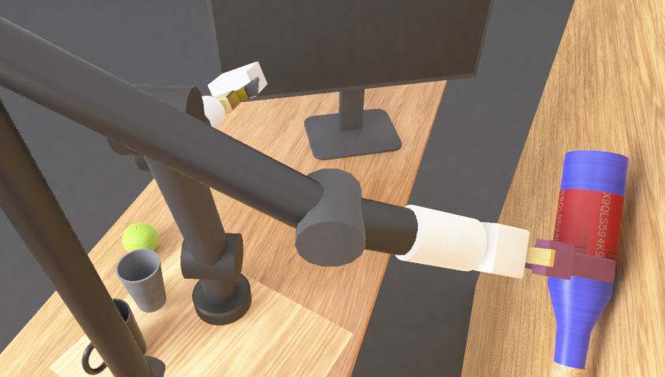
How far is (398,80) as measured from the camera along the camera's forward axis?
1.200 metres

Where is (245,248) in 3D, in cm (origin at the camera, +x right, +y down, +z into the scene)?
(-17.2, 11.8, 101.7)

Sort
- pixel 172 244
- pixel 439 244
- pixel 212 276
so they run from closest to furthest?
pixel 439 244 → pixel 212 276 → pixel 172 244

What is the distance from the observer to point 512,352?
38.52 inches

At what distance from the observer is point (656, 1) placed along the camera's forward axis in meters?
0.614

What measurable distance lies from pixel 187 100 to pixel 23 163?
0.168m

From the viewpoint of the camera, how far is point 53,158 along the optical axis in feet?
8.541

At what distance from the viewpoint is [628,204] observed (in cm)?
54.3

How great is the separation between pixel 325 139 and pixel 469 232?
840mm

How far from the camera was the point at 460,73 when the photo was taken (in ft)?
4.016

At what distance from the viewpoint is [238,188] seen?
1.229ft

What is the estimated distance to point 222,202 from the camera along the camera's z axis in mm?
1109

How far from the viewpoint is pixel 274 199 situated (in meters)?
0.379

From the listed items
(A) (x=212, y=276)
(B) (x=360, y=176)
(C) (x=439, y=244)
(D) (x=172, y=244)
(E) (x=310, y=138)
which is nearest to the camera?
(C) (x=439, y=244)

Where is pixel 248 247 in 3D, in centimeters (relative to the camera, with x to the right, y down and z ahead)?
(-16.7, 11.7, 101.8)

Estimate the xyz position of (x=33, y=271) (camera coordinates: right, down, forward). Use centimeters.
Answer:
(-121.6, 33.6, 209.5)

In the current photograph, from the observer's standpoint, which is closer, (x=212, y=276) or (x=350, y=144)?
(x=212, y=276)

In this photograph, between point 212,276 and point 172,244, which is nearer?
point 212,276

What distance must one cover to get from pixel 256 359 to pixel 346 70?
64.2cm

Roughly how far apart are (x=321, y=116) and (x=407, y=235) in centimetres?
93.6

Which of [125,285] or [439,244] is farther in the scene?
[125,285]

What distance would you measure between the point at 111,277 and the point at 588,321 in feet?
2.643

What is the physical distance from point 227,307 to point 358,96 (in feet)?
1.943
